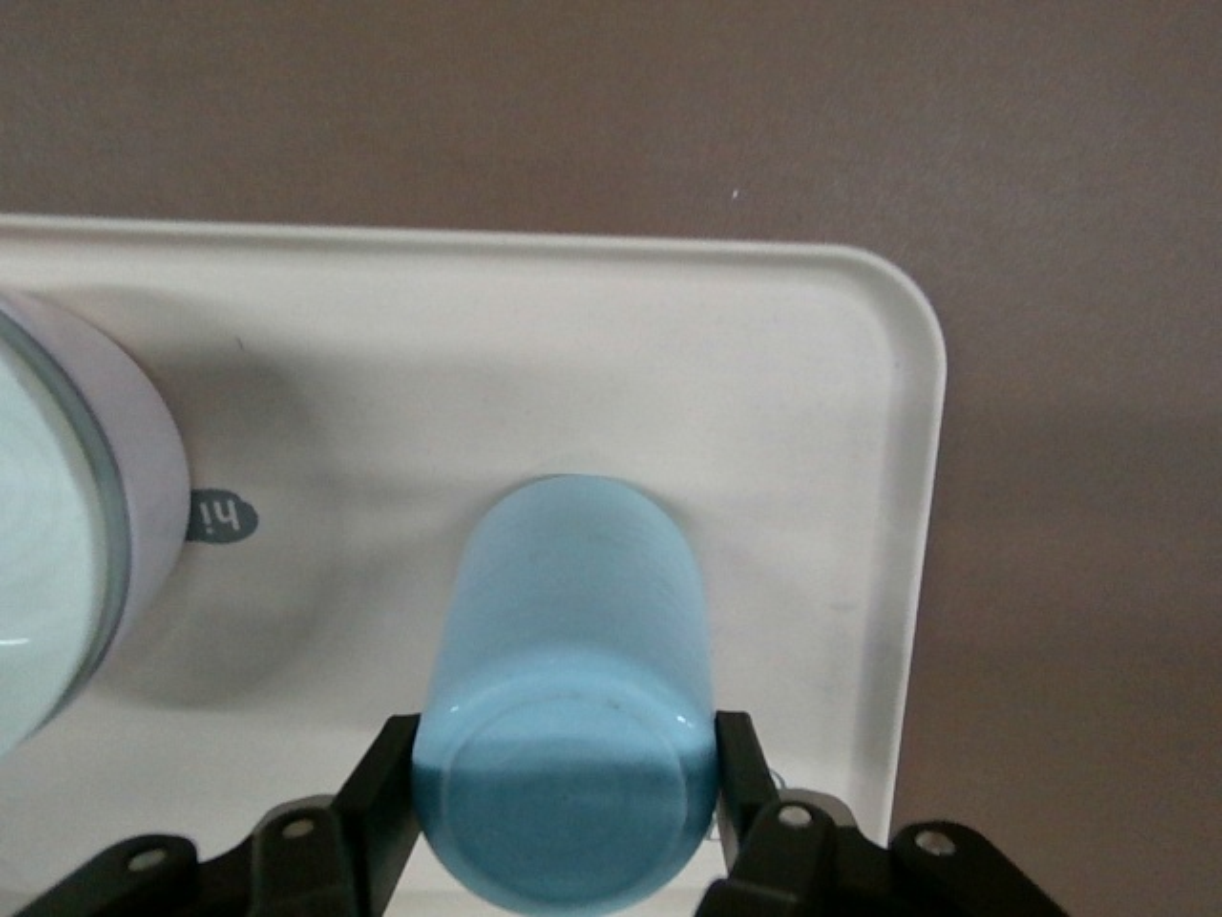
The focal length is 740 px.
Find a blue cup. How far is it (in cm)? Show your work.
Position in the image: (566, 755)
Edge pixels: (430, 694), (711, 694)
Span in pixels = 711 - 430 = 281 px
Physical span: about 5.2 cm
Distance from the camera = focal length * physical span / span in pixels = 740 * 5.2 / 281 = 13.7 cm
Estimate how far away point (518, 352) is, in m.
0.201
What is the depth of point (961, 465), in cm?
21.5
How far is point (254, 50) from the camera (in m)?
0.183
